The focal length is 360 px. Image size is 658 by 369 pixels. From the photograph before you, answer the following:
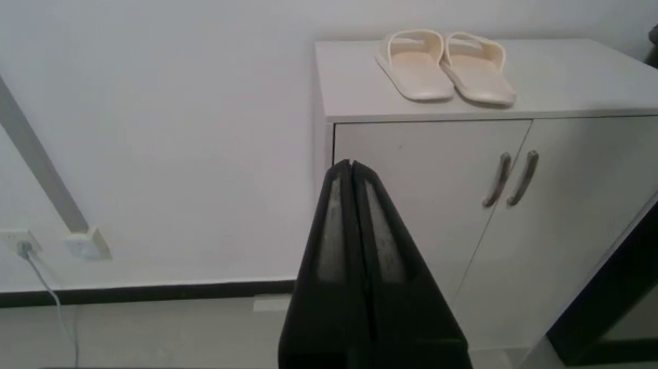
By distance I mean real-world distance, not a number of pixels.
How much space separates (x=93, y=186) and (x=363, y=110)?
0.61m

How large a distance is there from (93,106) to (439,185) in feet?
1.95

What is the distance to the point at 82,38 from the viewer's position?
547 millimetres

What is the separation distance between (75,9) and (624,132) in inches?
30.91

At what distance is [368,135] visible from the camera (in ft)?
1.30

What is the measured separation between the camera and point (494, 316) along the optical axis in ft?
2.28

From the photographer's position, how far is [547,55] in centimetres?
55.8

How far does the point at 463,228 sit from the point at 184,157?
521mm

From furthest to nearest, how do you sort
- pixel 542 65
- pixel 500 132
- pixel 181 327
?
pixel 181 327
pixel 542 65
pixel 500 132

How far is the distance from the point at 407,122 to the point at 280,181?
400mm

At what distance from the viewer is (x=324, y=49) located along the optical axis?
54.7 centimetres

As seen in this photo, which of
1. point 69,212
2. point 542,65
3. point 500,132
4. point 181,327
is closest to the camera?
point 500,132

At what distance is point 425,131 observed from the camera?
0.40 m

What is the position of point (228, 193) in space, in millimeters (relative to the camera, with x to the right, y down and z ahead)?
(-215, 19, 747)

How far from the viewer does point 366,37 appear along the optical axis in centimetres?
59.6

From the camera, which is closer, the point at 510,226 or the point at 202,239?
the point at 510,226

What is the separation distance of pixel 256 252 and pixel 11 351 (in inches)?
25.04

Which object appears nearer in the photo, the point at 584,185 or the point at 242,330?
the point at 584,185

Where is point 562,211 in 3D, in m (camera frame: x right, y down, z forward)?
(0.341, 0.040, 0.519)

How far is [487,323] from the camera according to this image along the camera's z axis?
0.72m

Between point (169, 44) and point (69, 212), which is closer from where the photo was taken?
point (169, 44)

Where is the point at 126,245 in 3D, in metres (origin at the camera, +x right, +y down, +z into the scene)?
(-0.472, 0.142, 0.807)

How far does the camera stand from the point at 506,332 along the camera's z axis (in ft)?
2.49
